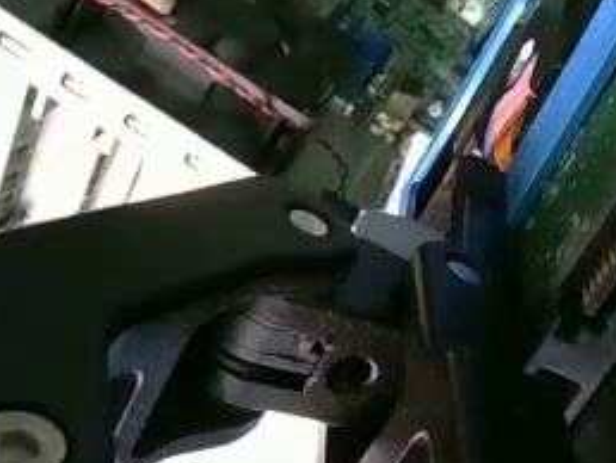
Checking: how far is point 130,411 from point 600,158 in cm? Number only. 6.7
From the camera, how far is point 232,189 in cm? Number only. 11.4
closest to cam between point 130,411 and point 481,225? point 130,411
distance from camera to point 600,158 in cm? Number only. 12.2
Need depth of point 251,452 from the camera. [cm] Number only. 60.6
